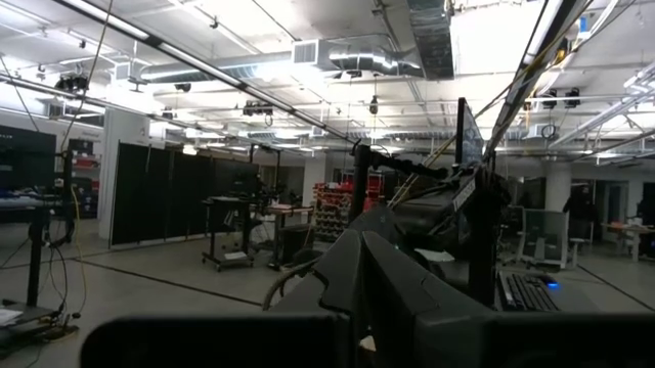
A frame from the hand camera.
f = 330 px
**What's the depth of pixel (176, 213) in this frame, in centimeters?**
533.0cm

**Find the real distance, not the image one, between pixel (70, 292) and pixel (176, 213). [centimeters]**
221.7cm

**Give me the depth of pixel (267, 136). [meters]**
5.759m

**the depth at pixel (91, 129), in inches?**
213.3in

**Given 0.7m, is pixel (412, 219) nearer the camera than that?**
yes

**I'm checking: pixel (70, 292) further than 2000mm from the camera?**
yes

